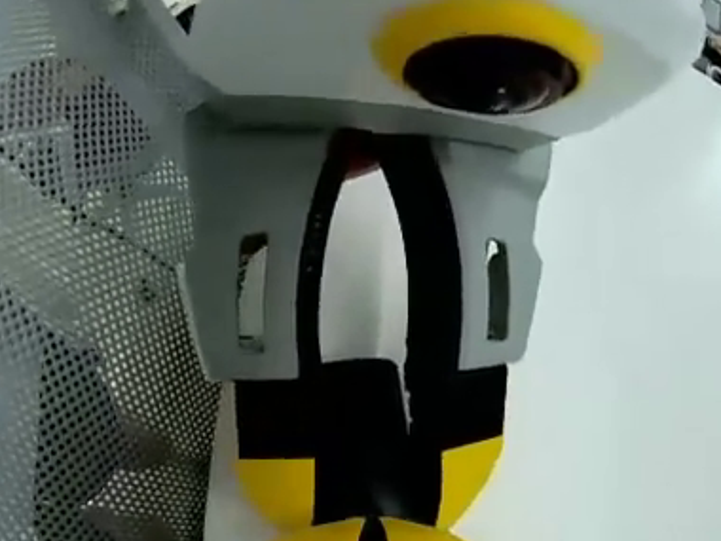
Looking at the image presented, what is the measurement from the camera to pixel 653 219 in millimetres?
224

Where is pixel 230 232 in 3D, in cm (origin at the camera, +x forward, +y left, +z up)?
(7.6, 2.6, 0.8)

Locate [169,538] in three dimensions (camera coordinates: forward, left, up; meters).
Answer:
(0.120, 0.079, -0.103)

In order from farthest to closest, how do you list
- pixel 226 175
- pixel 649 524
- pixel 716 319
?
1. pixel 716 319
2. pixel 649 524
3. pixel 226 175

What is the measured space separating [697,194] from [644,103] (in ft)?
0.48

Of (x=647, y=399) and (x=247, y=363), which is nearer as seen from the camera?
(x=247, y=363)

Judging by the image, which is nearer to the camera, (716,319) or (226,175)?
(226,175)

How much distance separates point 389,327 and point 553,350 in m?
0.08

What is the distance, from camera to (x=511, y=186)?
0.281 feet

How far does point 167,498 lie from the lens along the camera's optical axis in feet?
0.42

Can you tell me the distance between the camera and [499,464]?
0.449ft

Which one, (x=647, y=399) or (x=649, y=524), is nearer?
(x=649, y=524)

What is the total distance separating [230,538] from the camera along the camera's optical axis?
0.385 feet

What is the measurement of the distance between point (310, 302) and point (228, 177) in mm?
33

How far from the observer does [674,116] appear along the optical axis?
0.33 meters

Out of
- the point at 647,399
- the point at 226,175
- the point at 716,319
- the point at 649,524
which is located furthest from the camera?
the point at 716,319

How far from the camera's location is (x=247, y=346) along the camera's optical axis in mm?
86

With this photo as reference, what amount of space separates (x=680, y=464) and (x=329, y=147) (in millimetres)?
207

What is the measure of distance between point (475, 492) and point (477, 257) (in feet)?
0.22

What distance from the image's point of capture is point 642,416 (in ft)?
0.48

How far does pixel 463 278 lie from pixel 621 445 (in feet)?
0.43

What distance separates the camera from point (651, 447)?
13.8 centimetres

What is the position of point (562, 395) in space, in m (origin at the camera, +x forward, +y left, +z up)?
(0.153, -0.089, -0.052)
